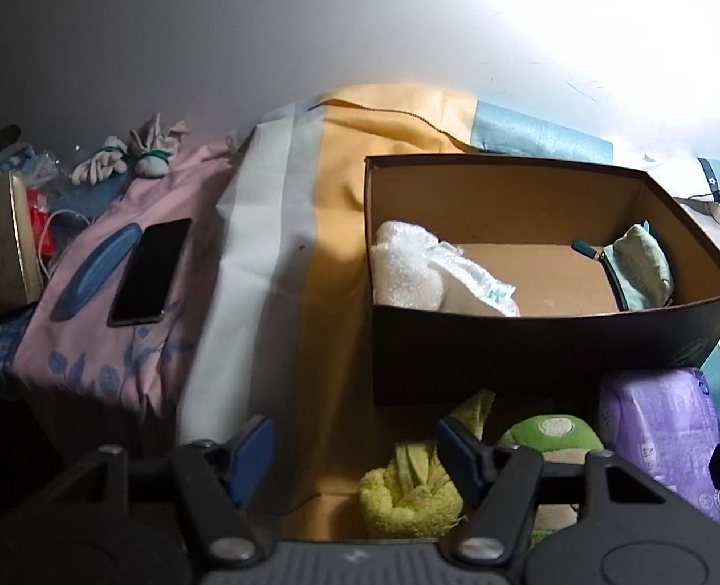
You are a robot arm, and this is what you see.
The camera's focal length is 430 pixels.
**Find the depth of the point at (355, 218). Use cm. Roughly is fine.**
51

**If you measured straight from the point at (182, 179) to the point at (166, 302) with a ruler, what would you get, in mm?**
277

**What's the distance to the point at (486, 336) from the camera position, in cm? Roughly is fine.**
25

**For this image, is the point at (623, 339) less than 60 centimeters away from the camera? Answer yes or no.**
Yes

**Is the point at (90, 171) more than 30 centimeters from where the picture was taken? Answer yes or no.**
Yes

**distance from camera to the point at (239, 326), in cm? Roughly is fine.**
37

